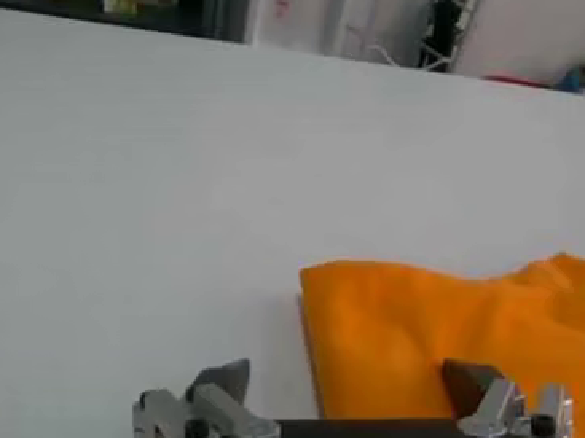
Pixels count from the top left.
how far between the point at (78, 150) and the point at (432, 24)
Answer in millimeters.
Estimated: 1798 mm.
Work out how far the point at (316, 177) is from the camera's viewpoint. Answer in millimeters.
It's roughly 368 mm from the lens.
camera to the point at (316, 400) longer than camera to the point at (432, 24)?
no
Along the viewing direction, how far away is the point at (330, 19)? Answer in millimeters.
1511 mm, roughly.
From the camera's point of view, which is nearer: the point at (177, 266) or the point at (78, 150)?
The point at (177, 266).
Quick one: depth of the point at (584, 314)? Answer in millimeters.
The point at (584, 314) sits about 291 mm away.
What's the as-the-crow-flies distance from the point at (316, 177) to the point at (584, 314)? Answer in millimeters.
Best guess: 190 mm.
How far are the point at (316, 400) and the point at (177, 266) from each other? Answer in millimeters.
approx 99 mm
